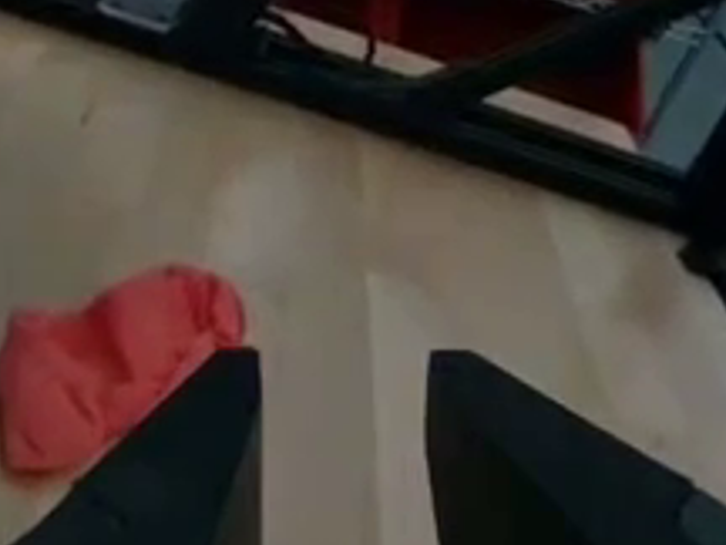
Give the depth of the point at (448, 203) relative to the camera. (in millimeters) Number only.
699
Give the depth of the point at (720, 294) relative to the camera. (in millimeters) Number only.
740
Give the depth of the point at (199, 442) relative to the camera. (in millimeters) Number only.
83
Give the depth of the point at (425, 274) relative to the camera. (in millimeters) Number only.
612
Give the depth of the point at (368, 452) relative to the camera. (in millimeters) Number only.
466
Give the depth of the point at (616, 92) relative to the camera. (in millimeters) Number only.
2281
